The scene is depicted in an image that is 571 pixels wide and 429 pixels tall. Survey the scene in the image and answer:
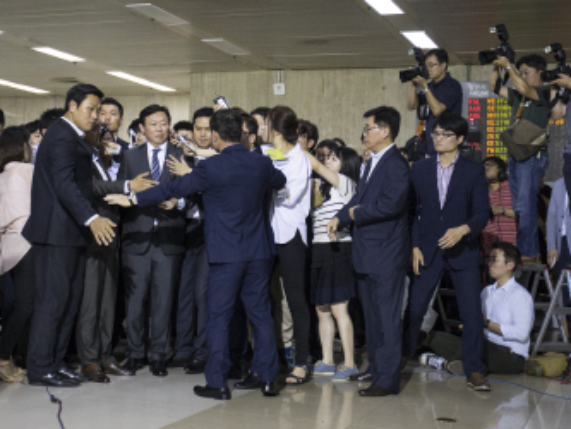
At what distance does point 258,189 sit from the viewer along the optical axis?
457 cm

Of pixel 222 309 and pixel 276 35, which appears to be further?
pixel 276 35

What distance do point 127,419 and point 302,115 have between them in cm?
898

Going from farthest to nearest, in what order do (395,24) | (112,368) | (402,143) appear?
(402,143), (395,24), (112,368)

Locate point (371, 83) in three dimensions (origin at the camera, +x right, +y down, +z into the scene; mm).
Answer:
(1189, -1832, 12418)

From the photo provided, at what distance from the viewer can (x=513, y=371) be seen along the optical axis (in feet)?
18.9

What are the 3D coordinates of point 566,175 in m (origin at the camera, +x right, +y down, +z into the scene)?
(1.78, -0.24, 5.74)

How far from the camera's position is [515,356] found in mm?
5734

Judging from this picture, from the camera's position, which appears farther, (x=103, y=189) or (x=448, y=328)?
(x=448, y=328)

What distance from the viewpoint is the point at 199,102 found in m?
13.0

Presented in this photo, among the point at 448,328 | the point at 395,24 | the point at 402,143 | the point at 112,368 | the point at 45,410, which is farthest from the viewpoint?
the point at 402,143

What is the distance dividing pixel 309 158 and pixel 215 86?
7.84 meters

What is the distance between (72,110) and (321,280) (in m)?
1.81

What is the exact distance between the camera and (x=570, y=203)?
5.73 meters

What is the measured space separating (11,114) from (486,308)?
41.8ft

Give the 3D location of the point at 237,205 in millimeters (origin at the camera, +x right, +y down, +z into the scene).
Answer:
(-248, -49, 4526)

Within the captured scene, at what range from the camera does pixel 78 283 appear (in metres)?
4.77

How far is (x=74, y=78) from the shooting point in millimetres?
13804

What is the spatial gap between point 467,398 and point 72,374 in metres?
2.16

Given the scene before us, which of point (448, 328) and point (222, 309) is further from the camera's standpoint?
point (448, 328)

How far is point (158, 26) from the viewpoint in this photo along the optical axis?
952cm

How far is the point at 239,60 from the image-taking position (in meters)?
11.8

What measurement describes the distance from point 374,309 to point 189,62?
7.91 metres
